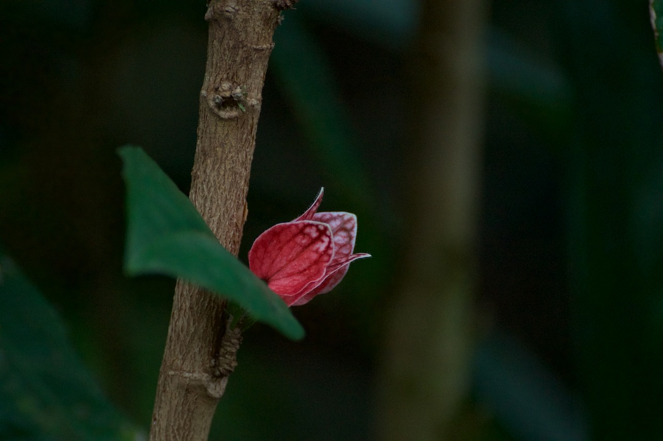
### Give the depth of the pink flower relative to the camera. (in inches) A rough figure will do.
10 in

